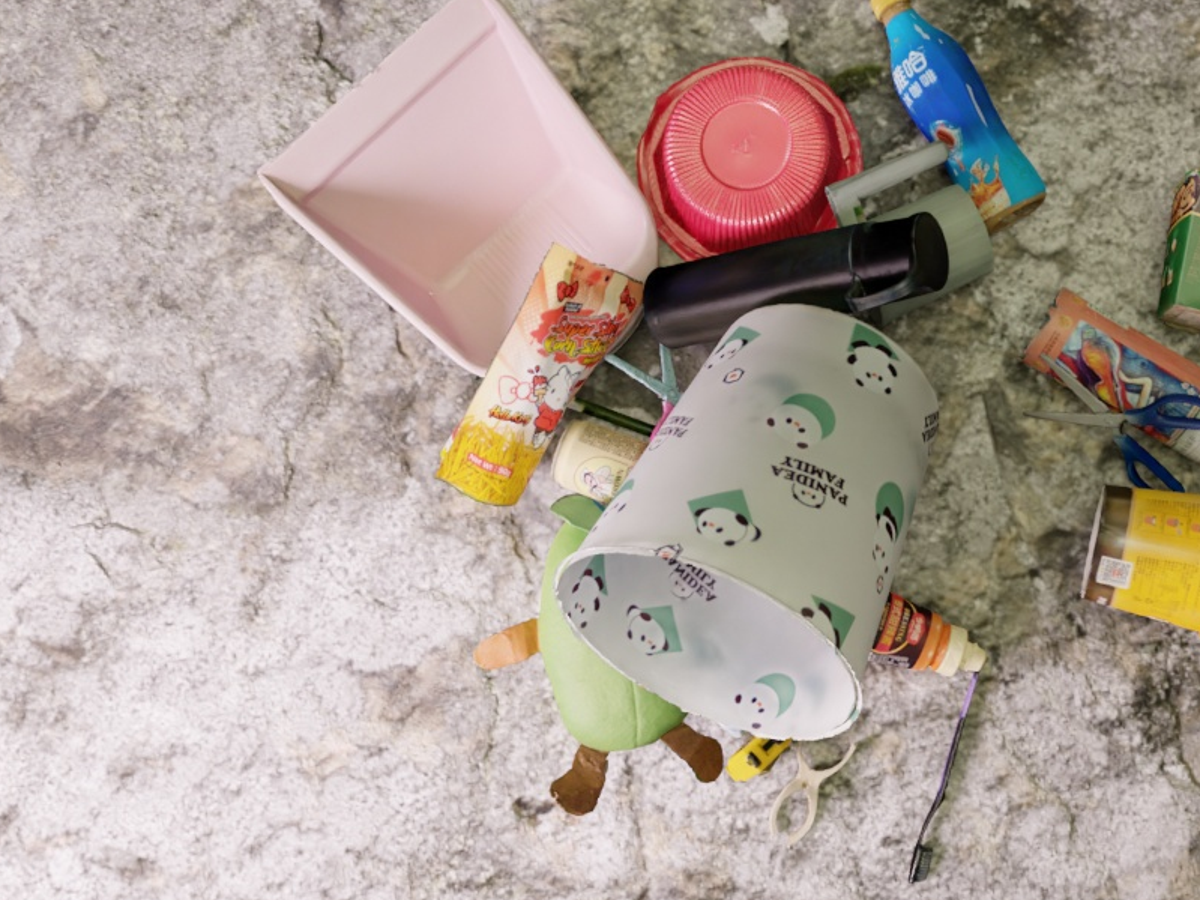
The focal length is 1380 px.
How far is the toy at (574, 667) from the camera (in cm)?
109.5
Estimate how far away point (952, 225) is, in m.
1.065
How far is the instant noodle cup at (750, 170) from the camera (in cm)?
113.7
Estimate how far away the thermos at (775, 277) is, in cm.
106.0
